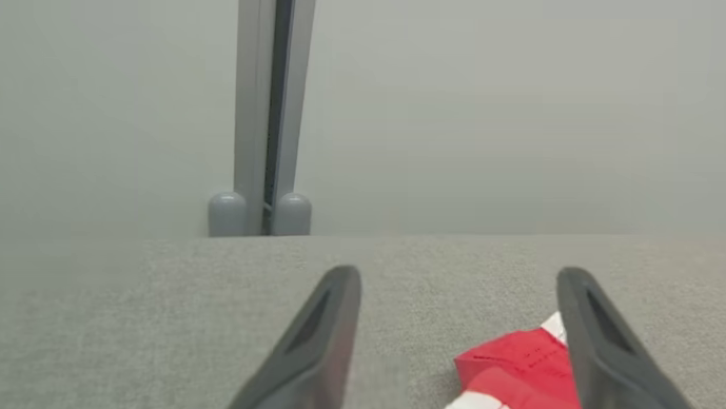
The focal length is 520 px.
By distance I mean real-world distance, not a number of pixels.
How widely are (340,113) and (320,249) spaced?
0.28m

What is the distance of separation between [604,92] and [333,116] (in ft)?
1.12

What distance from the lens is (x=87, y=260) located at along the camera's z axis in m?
0.29

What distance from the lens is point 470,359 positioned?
220mm

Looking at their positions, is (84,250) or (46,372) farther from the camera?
(84,250)

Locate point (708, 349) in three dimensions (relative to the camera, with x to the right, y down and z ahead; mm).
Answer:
(211, 89, 279)

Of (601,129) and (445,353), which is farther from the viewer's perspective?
(601,129)

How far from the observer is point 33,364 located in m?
0.22

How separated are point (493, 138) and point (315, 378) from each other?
586mm

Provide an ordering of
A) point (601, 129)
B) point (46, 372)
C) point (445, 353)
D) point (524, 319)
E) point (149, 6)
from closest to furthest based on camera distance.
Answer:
1. point (46, 372)
2. point (445, 353)
3. point (524, 319)
4. point (149, 6)
5. point (601, 129)

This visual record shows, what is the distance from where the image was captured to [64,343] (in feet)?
0.77

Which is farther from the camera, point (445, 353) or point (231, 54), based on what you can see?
point (231, 54)

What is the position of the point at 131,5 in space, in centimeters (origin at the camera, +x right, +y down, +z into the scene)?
(-18.8, -16.3, 48.7)

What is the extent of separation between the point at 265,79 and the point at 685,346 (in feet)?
1.45

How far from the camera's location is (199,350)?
0.24 metres

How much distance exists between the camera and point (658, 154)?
27.46 inches

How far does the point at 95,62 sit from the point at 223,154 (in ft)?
0.43

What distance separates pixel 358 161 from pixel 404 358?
38.9 cm

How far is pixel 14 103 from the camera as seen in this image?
1.649 ft

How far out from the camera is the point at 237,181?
0.59 metres

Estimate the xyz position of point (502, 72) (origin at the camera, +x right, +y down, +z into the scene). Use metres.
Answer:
(0.158, -0.152, 0.590)

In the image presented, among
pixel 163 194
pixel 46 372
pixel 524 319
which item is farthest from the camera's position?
pixel 163 194

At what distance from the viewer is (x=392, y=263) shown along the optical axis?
32.6 centimetres
